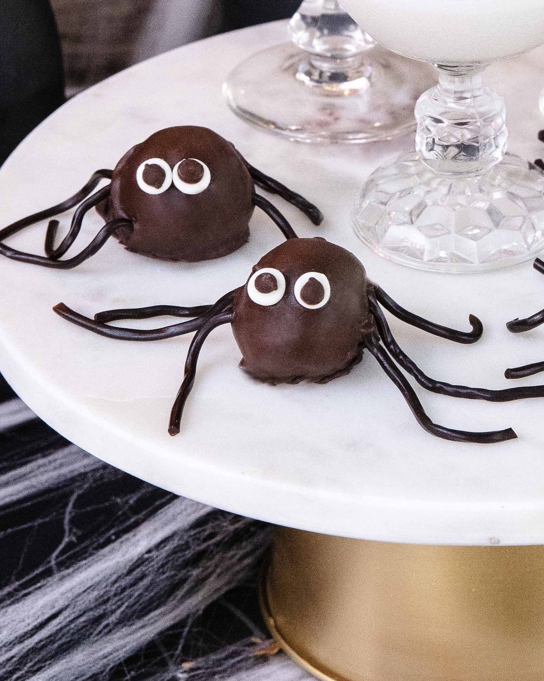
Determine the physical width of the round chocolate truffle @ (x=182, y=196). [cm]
About 3.8 centimetres, judging by the image.

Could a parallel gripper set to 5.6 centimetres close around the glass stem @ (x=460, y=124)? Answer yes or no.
yes

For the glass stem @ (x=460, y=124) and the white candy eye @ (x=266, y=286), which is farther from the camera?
The glass stem, by depth.

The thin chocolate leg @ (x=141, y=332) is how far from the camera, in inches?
I'd estimate 14.0 inches.

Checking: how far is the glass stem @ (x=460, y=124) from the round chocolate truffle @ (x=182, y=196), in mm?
roughly 85 millimetres

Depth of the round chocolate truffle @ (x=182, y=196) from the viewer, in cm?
Somewhere near 36.8 centimetres.

